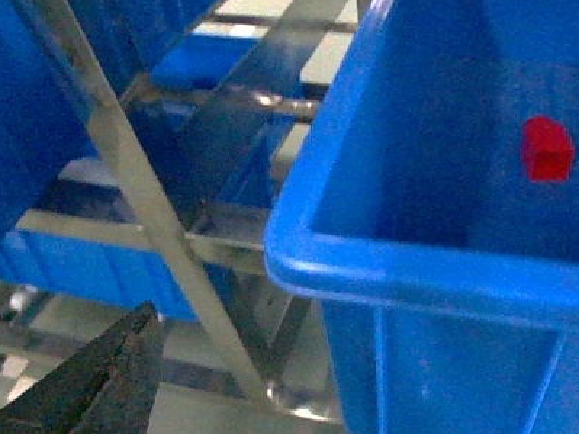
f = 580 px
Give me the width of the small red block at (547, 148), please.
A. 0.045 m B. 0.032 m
A.

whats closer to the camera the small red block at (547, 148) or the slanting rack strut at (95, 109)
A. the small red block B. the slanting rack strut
B.

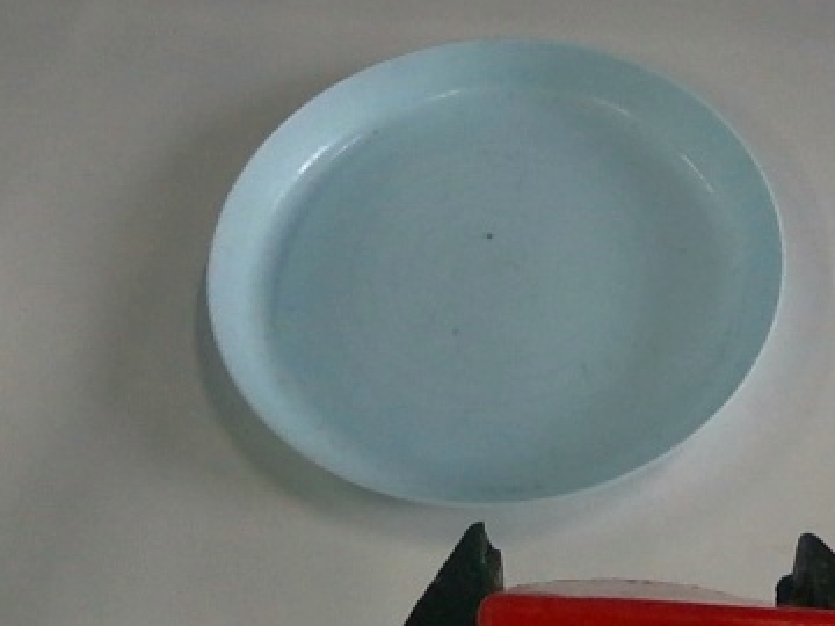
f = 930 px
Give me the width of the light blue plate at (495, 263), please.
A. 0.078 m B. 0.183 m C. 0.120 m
B.

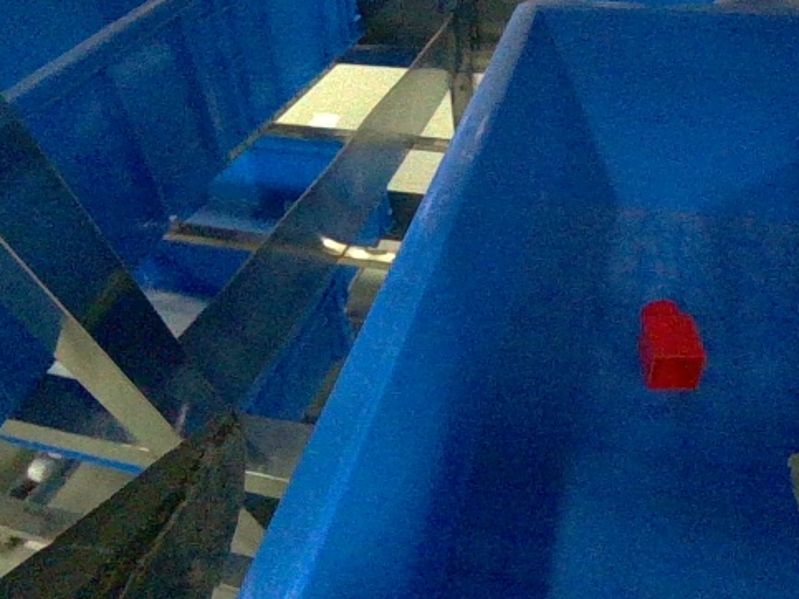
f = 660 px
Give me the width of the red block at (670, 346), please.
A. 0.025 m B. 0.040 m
B.

